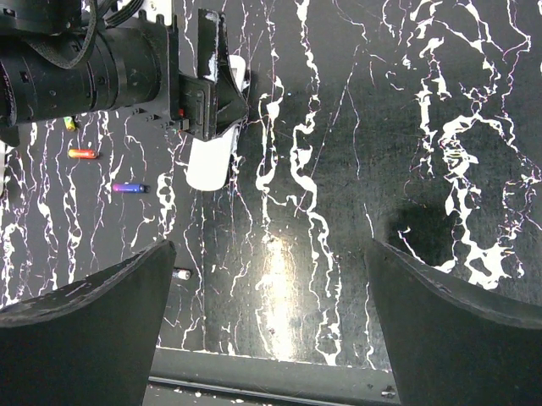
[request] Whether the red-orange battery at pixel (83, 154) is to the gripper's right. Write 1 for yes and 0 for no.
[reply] 0
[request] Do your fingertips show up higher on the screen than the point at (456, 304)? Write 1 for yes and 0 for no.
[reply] 1
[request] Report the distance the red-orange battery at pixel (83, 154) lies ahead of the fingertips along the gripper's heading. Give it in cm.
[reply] 25.5
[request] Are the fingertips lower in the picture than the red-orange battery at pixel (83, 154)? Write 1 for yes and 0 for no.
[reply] 1
